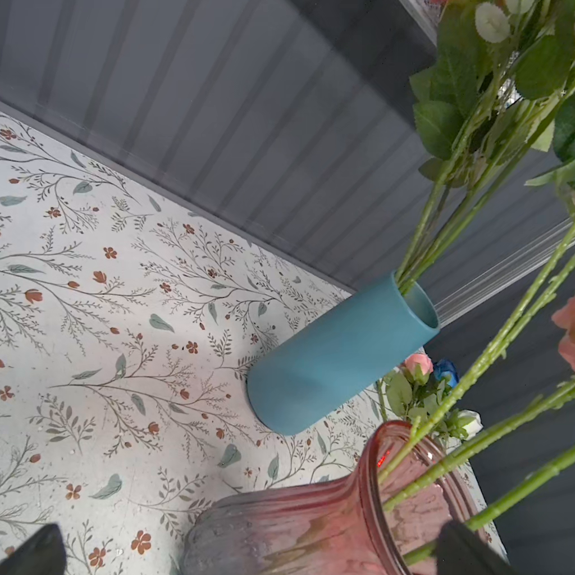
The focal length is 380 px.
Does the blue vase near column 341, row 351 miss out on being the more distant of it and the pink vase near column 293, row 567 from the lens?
no
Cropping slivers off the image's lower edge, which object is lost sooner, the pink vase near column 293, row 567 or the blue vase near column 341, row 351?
the pink vase
